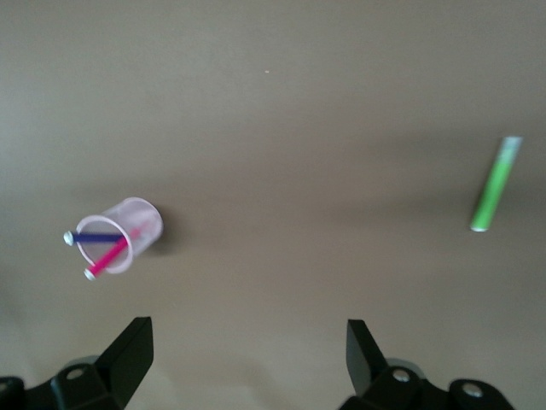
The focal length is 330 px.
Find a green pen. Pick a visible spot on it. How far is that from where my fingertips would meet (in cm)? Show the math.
Where the fingertips would meet: at (253, 326), depth ~ 16.4 cm
Green pen: at (508, 149), depth ~ 42.2 cm
Ahead = object depth - fingertip depth = 42.2 - 16.4 = 25.8 cm
Right of the fingertips ~ 31.3 cm
Down from the fingertips ~ -13.3 cm
Total distance = sqrt(ahead**2 + right**2 + down**2) = sqrt(25.8**2 + 31.3**2 + (-13.3)**2) = 42.7 cm
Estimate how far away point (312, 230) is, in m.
0.517
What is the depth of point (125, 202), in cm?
55.9
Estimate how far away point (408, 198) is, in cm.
47.4
